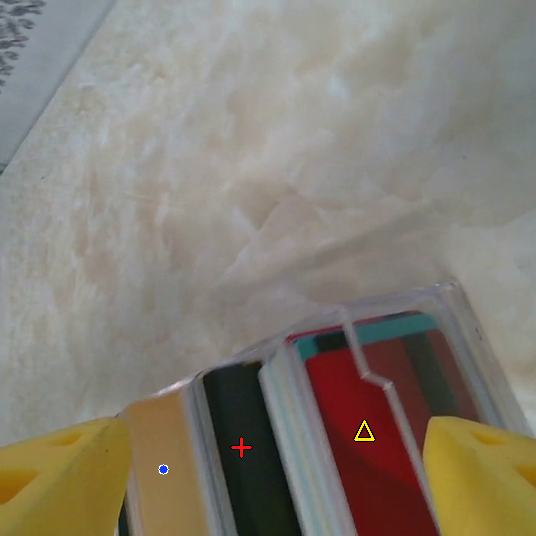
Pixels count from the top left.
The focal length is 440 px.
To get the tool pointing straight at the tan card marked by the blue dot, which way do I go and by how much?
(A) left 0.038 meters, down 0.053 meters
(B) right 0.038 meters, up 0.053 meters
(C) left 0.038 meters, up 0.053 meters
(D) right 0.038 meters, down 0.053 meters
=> A
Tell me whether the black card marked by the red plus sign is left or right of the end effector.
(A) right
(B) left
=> B
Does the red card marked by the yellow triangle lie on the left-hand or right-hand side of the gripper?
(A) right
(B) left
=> A
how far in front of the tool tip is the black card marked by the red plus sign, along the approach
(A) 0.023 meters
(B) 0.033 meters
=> B
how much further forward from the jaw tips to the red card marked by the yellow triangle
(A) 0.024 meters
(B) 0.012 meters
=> A
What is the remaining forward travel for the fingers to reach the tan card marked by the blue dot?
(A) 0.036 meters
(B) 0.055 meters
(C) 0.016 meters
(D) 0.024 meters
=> A
